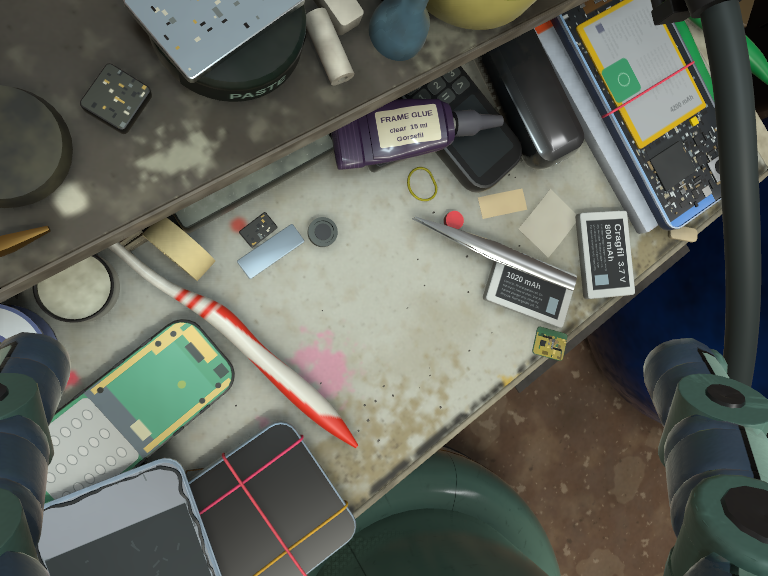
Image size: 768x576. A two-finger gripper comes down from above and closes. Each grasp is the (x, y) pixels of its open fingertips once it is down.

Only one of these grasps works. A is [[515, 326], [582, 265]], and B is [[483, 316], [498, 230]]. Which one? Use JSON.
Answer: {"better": "B", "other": "blocked"}

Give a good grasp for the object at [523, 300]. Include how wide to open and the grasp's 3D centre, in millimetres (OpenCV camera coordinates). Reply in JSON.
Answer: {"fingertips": [[475, 317], [502, 228]], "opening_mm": 56, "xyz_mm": [62, -9, 343]}

